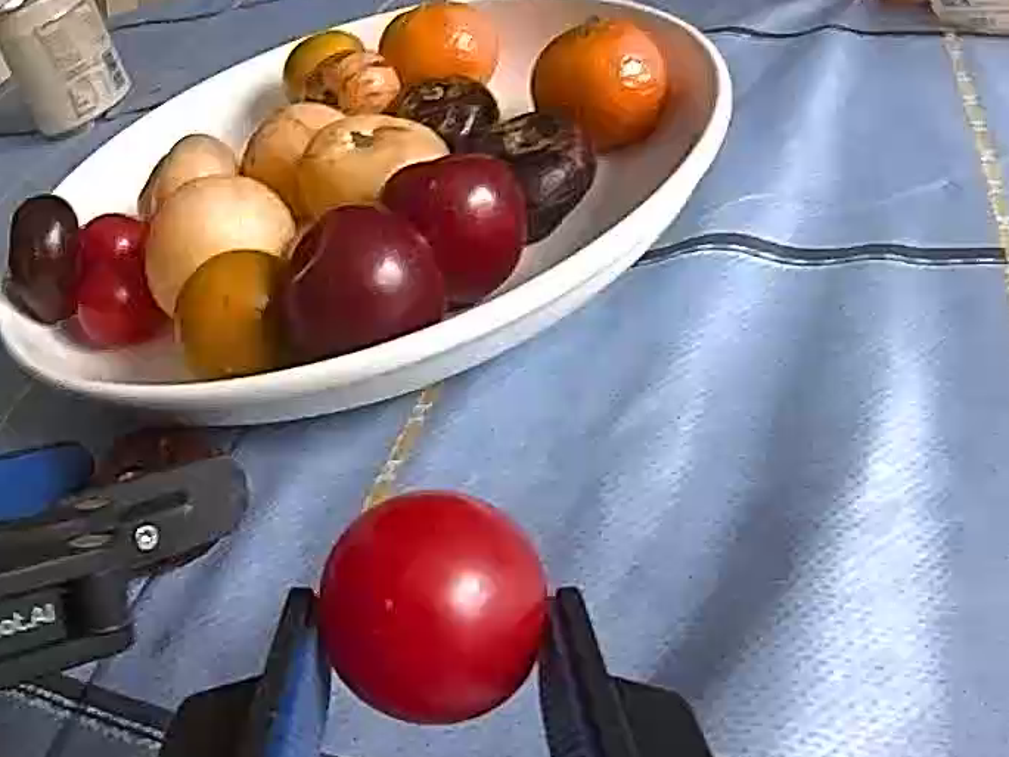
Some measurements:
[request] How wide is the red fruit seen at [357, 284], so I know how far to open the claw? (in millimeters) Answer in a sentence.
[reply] Side to side, the width of the red fruit seen at [357, 284] is about 38 millimeters.
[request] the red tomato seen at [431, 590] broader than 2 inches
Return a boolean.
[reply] false
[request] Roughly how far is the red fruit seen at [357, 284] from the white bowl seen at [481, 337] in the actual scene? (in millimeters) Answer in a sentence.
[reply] As the crow flies, the red fruit seen at [357, 284] to the white bowl seen at [481, 337] is 30 millimeters.
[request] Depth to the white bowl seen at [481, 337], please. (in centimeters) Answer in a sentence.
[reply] Seen from the camera, the white bowl seen at [481, 337] lies at a depth of 20.2 centimeters.
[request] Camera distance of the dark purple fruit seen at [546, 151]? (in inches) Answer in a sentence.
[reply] Measured from the camera, the dark purple fruit seen at [546, 151] is 10.2 inches away.
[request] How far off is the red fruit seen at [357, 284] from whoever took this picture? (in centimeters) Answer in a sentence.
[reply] From where the picture was taken, the red fruit seen at [357, 284] is about 20.2 centimeters away.
